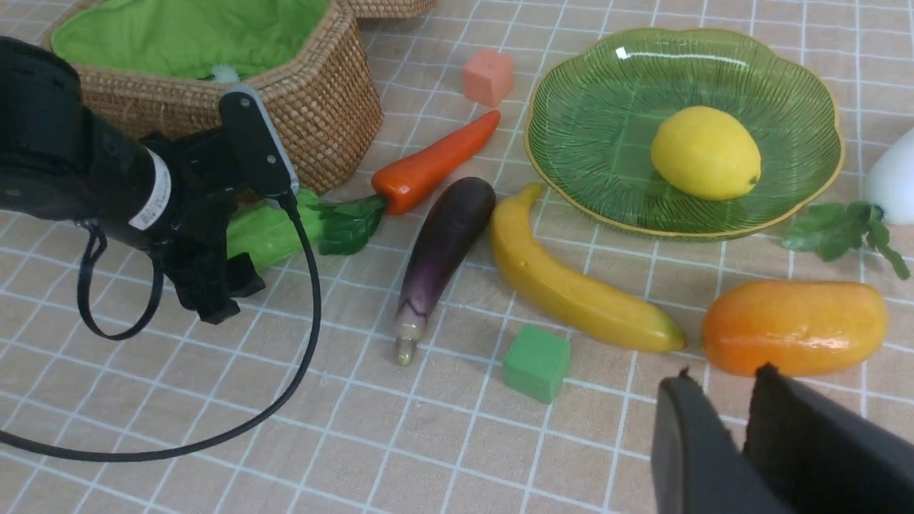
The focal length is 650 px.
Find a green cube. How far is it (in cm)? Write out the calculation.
Pixel: (538, 359)
Endpoints: (522, 393), (551, 333)
Apparent size = sqrt((551 - 522)^2 + (393 - 333)^2) = 67 px
Real size: about 4.6 cm
Distance = focal length * real size / apparent size = 650 * 4.6 / 67 = 44.6 cm
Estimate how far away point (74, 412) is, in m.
0.488
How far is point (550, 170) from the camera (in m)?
0.555
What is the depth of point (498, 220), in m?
0.508
